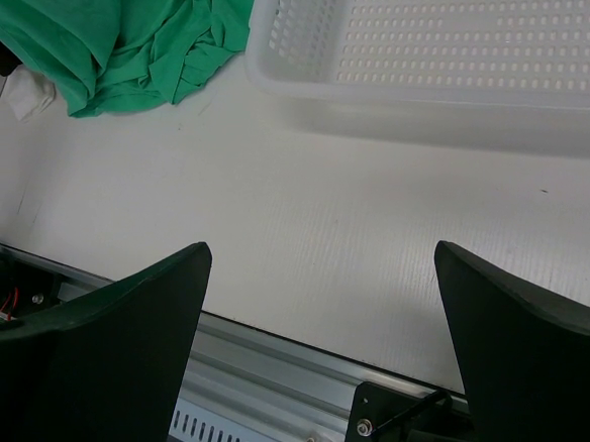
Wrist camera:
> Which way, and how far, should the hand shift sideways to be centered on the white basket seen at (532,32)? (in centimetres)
Right by 19.5 cm
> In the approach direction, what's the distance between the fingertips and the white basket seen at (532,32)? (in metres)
0.274 m
